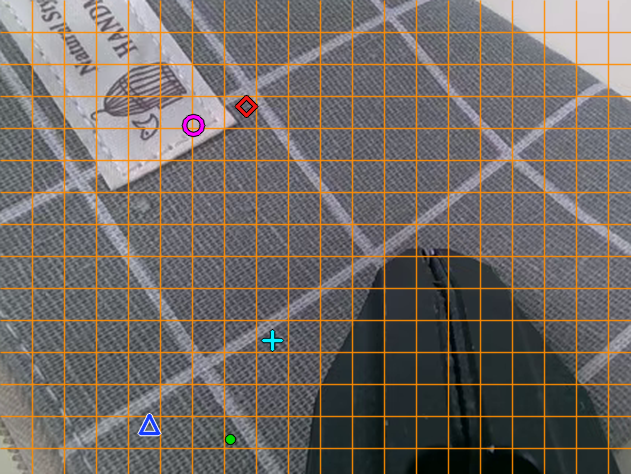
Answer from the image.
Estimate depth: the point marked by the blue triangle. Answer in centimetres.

8.7

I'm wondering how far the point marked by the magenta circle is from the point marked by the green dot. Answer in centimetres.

5.7

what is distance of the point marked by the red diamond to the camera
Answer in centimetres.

11.3

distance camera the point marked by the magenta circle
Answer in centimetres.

11.1

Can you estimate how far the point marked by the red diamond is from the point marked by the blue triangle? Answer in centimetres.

5.9

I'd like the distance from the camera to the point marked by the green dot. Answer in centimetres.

8.6

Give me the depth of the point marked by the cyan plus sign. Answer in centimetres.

9.3

